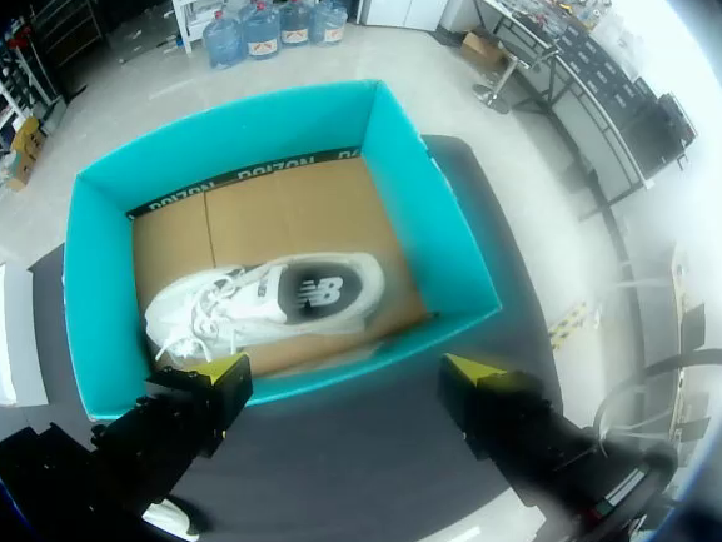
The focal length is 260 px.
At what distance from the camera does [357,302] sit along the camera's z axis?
24.0 cm

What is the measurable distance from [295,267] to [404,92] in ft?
6.03

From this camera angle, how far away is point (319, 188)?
1.216 ft

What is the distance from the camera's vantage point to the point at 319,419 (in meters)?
0.30

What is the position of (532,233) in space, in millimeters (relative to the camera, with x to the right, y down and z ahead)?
(1105, -229, 1429)

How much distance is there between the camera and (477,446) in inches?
2.64

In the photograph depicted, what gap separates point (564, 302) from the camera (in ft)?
4.47

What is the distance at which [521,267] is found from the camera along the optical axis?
40.9cm

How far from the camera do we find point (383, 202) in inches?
14.73

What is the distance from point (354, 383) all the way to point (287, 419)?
0.10 m

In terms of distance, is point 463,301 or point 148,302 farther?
point 148,302

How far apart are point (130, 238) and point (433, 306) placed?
45.6cm

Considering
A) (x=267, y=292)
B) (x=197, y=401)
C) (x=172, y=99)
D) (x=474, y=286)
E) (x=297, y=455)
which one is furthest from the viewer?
(x=172, y=99)

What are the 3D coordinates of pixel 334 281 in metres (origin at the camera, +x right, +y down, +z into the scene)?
(-0.029, 0.011, 0.296)

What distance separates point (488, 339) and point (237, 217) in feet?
1.37

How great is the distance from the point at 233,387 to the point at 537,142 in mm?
2537

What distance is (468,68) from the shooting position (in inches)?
71.45

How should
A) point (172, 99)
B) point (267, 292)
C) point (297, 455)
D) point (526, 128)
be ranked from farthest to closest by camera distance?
1. point (526, 128)
2. point (172, 99)
3. point (297, 455)
4. point (267, 292)

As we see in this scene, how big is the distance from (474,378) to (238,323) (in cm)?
21.1

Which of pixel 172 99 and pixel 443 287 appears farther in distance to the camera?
pixel 172 99

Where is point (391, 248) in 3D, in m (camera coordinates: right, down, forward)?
(0.041, -0.031, 0.364)

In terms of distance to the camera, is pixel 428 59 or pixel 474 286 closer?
pixel 474 286

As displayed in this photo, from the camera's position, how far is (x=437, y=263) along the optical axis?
0.956 feet
